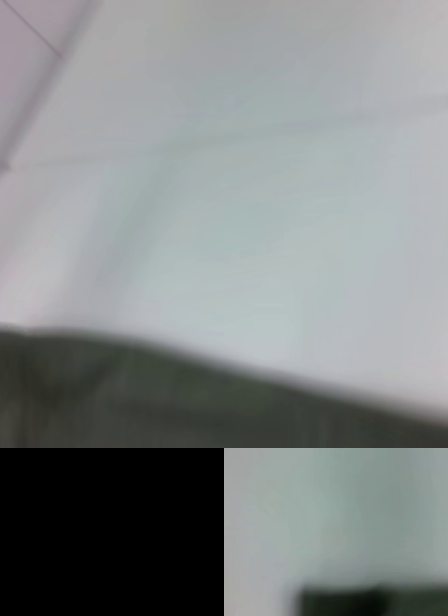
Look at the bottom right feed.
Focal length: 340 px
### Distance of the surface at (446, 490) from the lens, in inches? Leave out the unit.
15.8

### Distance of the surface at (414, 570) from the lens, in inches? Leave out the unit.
13.7

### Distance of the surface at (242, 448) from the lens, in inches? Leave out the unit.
11.7

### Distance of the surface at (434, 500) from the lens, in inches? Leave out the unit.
15.2

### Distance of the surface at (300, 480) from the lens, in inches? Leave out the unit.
12.4

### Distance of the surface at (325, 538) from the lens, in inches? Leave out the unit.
12.2

